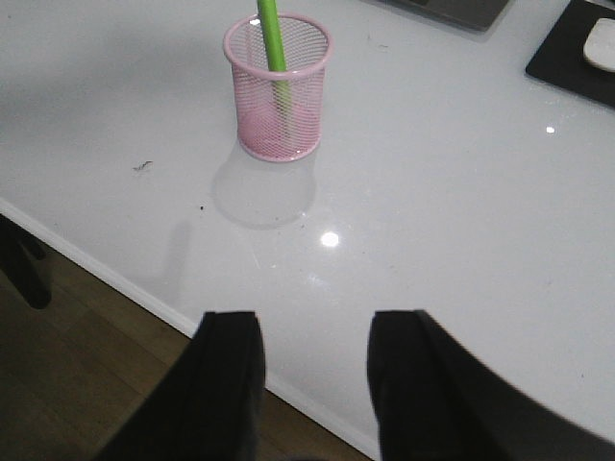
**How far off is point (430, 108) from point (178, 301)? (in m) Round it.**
~0.33 metres

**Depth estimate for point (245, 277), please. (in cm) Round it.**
Point (245, 277) sits about 37 centimetres away.

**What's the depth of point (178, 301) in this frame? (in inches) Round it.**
Estimated at 14 inches.

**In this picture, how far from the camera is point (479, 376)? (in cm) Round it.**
Estimated at 8 centimetres.

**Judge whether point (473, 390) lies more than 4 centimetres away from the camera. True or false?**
True.

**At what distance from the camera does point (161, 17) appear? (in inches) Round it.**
Depth: 23 inches.

